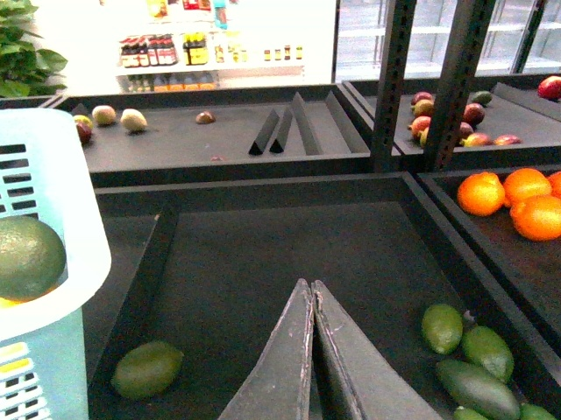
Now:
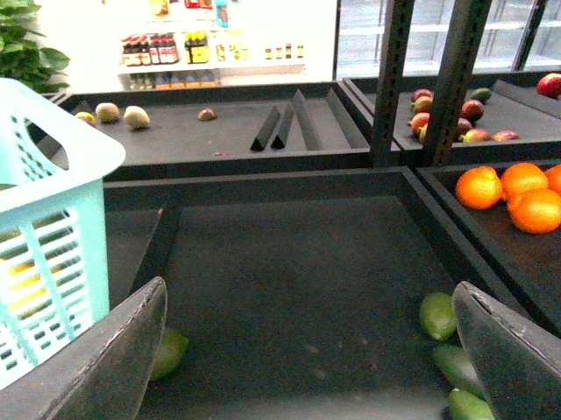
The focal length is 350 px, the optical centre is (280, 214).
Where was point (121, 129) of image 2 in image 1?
[118, 133]
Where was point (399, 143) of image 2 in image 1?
[399, 147]
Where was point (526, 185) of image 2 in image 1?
[529, 191]
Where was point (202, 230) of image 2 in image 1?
[199, 237]
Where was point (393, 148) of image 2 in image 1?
[393, 153]
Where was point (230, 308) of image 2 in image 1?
[227, 319]
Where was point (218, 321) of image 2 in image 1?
[215, 333]
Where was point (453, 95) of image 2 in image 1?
[455, 100]
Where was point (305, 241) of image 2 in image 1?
[304, 248]
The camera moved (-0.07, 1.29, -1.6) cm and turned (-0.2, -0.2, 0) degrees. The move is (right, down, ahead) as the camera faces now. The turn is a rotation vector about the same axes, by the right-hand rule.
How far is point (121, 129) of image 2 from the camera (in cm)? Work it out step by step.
Same point in image 1: (118, 133)
Lens distortion: small
Without the rotation = (118, 133) rotated by (0.2, 0.2, 0) degrees = (119, 132)
Disparity in y = 132 − 129 = 3 px, too small to triangulate
Depth by eye ≈ 130.2 cm
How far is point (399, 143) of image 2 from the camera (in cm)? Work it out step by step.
Same point in image 1: (399, 147)
Lens distortion: small
Without the rotation = (399, 147) rotated by (0.2, 0.2, 0) degrees = (400, 146)
Disparity in y = 146 − 143 = 3 px, too small to triangulate
Depth by eye ≈ 95.2 cm
